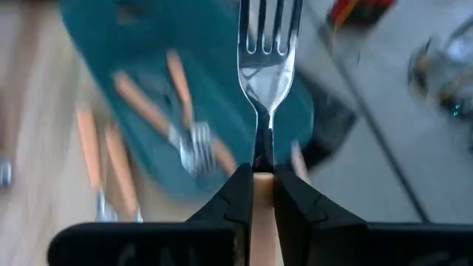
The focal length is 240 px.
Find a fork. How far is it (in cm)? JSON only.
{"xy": [264, 66], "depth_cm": 9.0}
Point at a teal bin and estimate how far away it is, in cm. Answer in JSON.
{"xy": [123, 32], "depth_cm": 32.2}
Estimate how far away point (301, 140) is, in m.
0.285
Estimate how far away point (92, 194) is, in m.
0.268
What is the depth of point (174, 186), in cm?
29.0
